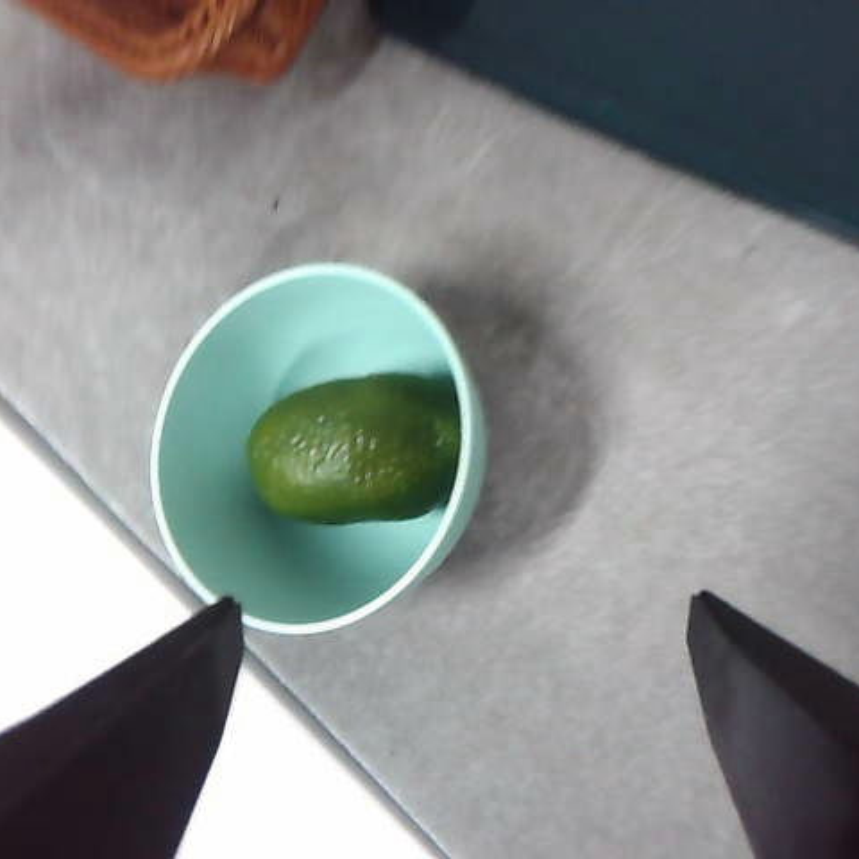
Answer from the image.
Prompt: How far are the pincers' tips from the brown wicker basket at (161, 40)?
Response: 0.279 m

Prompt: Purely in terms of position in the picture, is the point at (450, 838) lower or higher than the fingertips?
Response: lower

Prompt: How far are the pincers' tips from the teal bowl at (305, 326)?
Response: 0.196 m

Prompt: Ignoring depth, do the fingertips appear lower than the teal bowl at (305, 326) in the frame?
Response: yes

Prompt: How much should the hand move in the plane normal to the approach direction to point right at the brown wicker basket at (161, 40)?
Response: 0.115 m left / 0.098 m up

